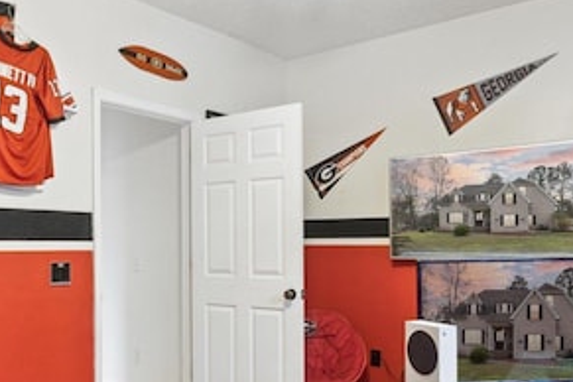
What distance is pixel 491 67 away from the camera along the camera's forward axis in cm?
411

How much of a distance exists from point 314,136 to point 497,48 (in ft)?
4.47

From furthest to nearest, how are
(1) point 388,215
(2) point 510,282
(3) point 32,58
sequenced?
(1) point 388,215 → (3) point 32,58 → (2) point 510,282

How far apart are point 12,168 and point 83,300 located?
0.84 m

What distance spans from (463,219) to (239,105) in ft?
5.75

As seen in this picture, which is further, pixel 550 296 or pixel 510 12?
pixel 510 12

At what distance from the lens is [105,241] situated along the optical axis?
4466 millimetres

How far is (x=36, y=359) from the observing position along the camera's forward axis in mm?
2737

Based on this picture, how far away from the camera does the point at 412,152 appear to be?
14.1 feet

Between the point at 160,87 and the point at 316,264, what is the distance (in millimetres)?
1863

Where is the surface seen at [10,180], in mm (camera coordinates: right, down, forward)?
(-1359, -56, 2636)

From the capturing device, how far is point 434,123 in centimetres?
425

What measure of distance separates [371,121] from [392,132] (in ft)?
0.64

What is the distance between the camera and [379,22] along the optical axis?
4.20m

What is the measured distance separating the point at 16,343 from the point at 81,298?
1.48 ft

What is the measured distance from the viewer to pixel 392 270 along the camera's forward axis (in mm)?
4263

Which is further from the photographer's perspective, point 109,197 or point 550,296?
point 109,197

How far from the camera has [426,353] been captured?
1.92m

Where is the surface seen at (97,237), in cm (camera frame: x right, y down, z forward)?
(-109, 27, 315)

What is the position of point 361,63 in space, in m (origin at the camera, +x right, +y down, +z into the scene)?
(0.52, -0.93, 4.57)

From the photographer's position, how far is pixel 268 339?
3.52m

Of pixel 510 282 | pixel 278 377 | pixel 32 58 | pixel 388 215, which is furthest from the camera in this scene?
pixel 388 215

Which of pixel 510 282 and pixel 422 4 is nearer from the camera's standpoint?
pixel 510 282
